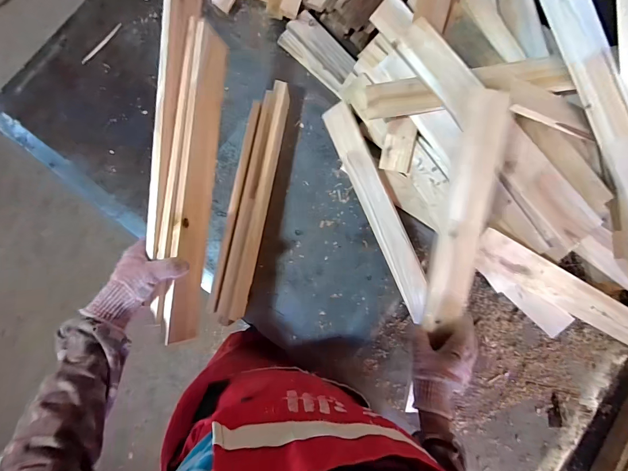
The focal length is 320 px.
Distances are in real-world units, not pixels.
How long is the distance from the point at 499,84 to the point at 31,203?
1.769 m

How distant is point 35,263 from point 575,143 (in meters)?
1.925

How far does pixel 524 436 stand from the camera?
26.53 inches

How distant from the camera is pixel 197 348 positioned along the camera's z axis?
1.313m

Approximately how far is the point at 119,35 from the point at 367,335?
0.898 meters

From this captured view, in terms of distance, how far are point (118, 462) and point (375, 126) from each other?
1.523 metres

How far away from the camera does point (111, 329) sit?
15.80 inches

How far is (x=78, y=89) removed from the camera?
0.728 metres

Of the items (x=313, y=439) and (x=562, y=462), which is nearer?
(x=313, y=439)

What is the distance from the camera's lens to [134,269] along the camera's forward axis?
0.436 meters

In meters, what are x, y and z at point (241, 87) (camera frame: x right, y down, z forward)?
(-0.169, -0.344, 0.741)

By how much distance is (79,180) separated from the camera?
70.5 centimetres

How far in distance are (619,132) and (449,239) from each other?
1.201 ft

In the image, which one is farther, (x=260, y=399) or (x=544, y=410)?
(x=544, y=410)

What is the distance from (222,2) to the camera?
73.6cm

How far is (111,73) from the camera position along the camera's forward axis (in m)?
0.742

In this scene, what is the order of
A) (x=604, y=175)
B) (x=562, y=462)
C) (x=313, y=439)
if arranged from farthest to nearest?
(x=562, y=462) > (x=604, y=175) > (x=313, y=439)

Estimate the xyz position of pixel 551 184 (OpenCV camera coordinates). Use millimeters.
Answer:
(425, -91, 571)

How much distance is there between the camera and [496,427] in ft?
2.222

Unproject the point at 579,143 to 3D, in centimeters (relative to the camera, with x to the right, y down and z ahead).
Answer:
(48.5, -16.7, 58.3)

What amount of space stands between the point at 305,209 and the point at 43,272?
4.648ft

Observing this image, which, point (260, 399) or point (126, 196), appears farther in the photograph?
point (126, 196)

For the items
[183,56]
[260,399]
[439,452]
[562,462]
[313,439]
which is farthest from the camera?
[562,462]
